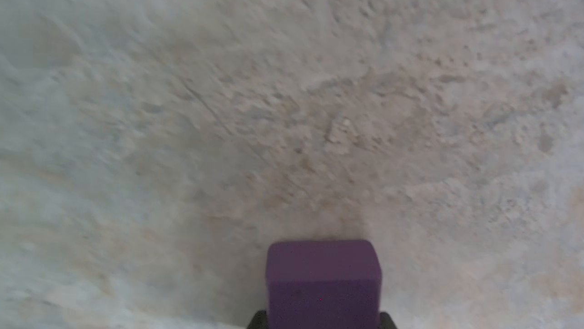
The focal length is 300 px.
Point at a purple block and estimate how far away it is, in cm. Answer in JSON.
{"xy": [321, 275], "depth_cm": 7.2}
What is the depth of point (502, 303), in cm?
10.2
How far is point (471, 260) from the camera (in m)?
0.09
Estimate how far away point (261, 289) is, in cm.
8.8
